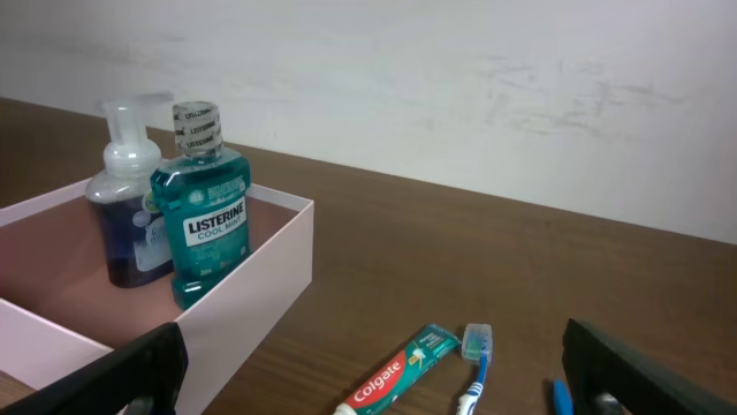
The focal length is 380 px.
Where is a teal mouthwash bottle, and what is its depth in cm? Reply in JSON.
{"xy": [200, 182], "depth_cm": 27.6}
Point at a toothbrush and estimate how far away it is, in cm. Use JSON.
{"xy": [477, 336], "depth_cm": 31.7}
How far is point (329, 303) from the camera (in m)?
0.35
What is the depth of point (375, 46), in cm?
56.3
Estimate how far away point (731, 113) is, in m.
0.48
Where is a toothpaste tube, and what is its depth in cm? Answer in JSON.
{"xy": [435, 340], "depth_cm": 31.1}
